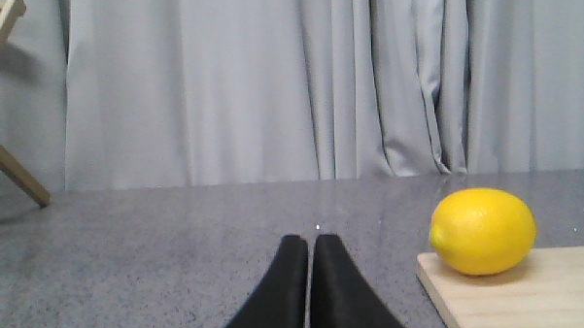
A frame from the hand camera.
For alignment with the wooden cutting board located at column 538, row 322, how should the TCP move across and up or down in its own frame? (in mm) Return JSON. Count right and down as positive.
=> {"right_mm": 147, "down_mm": 150}
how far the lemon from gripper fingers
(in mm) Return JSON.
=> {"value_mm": 264}
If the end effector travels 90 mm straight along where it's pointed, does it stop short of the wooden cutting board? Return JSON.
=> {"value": true}
